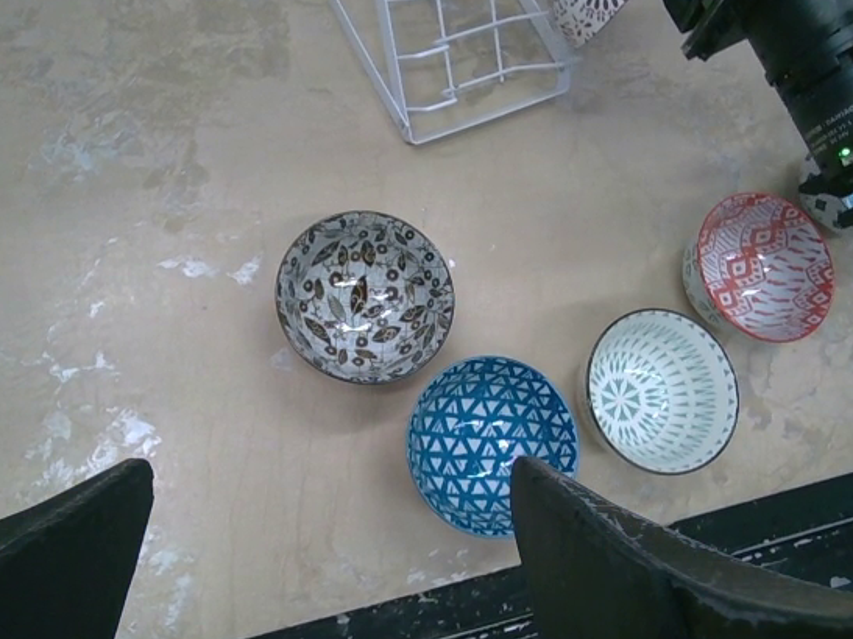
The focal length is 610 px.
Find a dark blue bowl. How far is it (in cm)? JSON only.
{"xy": [488, 410], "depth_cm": 43.8}
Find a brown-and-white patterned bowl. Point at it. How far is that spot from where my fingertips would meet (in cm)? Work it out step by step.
Where the fingertips would meet: at (329, 470), depth ≈ 14.8 cm
Brown-and-white patterned bowl: at (364, 285), depth ≈ 44.4 cm
Forward = object depth - fingertip depth = 44.4 - 14.8 = 29.6 cm
Right of the fingertips ≈ 0.9 cm
Down from the fingertips ≈ -8.5 cm
Total distance = √(forward² + right² + down²) = √(29.6² + 0.9² + (-8.5)²) = 30.8 cm
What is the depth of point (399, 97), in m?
0.483
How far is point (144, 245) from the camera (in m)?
0.435
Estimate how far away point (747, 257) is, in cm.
50.0
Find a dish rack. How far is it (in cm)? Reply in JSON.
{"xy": [454, 60], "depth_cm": 50.9}
